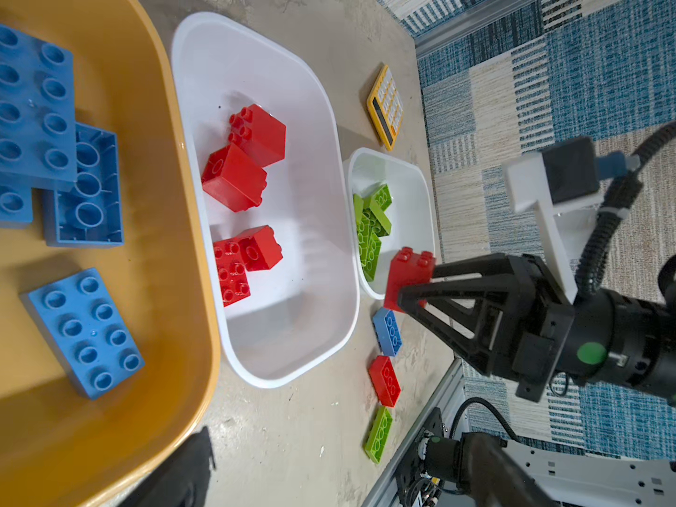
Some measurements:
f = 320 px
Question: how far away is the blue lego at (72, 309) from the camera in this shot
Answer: 173 mm

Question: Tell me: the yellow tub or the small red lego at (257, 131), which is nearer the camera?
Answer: The yellow tub

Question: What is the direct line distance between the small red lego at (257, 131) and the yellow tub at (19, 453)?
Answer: 248 mm

